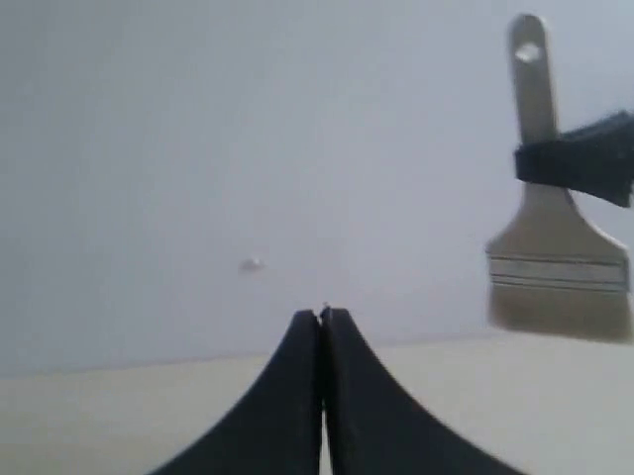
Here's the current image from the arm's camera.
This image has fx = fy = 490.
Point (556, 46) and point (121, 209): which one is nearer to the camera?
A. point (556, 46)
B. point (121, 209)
B.
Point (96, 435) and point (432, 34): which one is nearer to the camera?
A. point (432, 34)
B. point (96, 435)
B.
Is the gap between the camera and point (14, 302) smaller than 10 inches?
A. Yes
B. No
B.
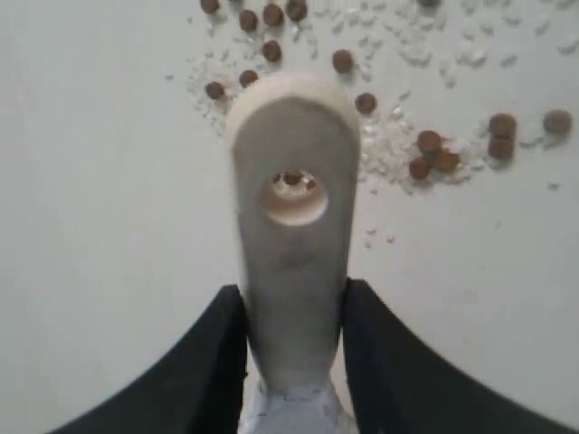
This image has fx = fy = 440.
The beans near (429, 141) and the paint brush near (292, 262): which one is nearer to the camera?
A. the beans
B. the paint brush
B.
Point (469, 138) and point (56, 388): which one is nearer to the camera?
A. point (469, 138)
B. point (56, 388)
A.
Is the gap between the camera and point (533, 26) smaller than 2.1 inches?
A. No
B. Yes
A.
